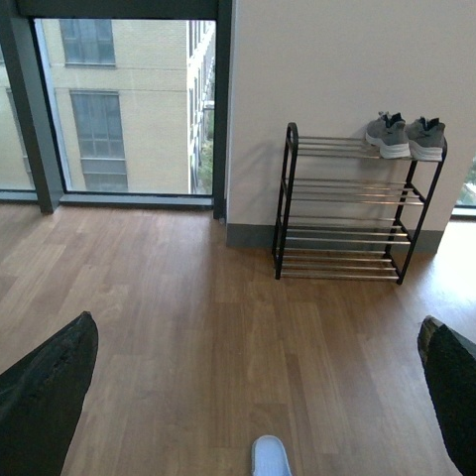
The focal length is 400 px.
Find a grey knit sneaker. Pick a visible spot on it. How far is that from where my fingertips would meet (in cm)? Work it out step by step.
Where the fingertips would meet: at (253, 326), depth ≈ 10.2 cm
Grey knit sneaker: at (385, 133), depth ≈ 110.5 cm
Forward = object depth − fingertip depth = 110.5 − 10.2 = 100.3 cm
Right of the fingertips ≈ 45.7 cm
Down from the fingertips ≈ -32.8 cm
Total distance = √(forward² + right² + down²) = √(100.3² + 45.7² + (-32.8)²) = 115.0 cm
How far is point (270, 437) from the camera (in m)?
0.812
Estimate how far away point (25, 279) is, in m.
1.267
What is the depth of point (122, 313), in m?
1.145
